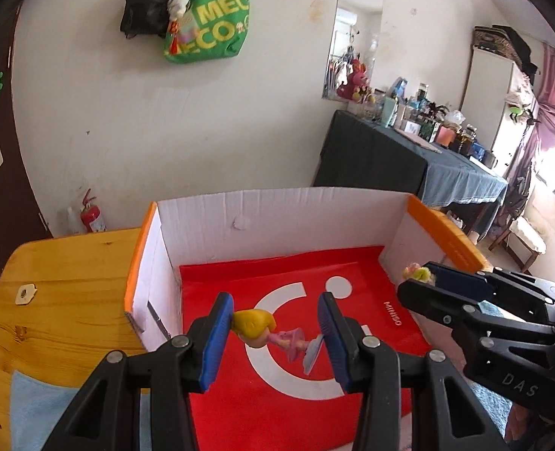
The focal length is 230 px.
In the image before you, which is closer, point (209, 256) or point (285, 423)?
point (285, 423)

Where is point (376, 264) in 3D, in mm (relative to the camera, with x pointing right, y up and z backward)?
(138, -53, -298)

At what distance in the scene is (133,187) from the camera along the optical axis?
1.148m

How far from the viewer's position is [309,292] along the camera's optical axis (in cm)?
25.8

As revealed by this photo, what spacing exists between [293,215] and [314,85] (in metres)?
1.162

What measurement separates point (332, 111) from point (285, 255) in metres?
1.227

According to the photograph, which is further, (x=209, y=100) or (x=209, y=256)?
(x=209, y=100)

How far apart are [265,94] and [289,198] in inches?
42.00

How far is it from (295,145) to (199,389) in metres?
1.353

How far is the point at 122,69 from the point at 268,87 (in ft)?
2.499

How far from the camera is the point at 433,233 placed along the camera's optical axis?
0.700 ft

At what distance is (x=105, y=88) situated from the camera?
76.4 cm

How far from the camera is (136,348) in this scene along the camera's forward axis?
0.179 metres

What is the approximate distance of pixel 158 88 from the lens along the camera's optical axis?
87.7 cm

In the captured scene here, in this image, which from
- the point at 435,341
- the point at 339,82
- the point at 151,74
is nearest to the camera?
the point at 435,341

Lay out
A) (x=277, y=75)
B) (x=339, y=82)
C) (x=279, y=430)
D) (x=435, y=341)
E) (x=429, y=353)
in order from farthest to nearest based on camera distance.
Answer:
(x=339, y=82) → (x=277, y=75) → (x=435, y=341) → (x=279, y=430) → (x=429, y=353)

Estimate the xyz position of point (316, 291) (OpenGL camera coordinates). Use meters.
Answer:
(0.046, -0.076, -0.260)

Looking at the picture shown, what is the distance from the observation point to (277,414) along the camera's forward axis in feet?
0.479

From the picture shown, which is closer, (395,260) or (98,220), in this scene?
(395,260)

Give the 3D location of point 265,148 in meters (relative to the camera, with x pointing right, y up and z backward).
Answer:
(-0.067, 0.439, -1.261)

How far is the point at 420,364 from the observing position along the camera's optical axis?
61mm

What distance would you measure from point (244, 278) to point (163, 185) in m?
1.167

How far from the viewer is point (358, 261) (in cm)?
29.8
